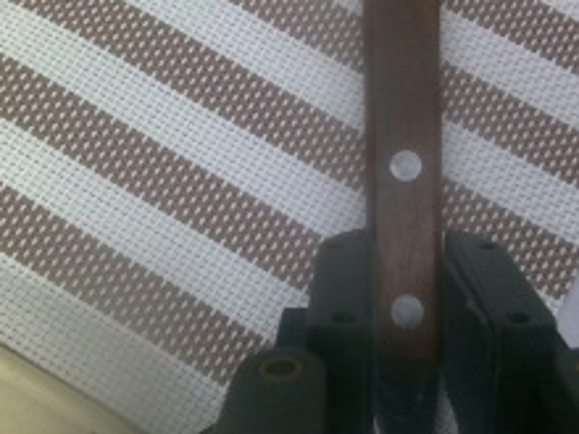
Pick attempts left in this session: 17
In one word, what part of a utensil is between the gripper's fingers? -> Handle
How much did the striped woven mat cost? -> Can't tell from the photo
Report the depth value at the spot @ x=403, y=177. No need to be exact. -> 3 inches
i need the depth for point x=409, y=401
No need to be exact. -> 3 inches
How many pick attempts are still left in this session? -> There are 17 pick attempts left.
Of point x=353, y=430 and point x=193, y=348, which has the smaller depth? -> point x=353, y=430
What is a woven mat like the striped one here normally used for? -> Protecting a table during meals
